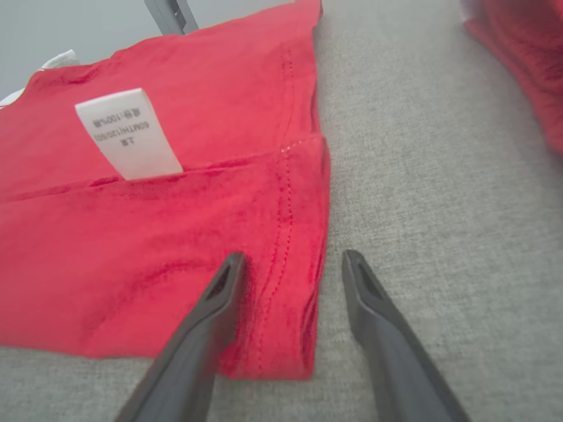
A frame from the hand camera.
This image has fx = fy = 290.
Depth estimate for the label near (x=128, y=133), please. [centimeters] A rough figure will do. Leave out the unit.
10
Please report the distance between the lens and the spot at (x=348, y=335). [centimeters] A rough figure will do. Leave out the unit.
8
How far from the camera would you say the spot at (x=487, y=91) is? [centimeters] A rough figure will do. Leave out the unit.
12
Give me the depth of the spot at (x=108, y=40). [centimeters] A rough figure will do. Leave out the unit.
60
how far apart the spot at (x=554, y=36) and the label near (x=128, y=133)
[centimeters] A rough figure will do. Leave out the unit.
15
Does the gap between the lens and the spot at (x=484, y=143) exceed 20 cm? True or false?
false
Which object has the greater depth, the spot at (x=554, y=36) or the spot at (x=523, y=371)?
spot at (x=554, y=36)
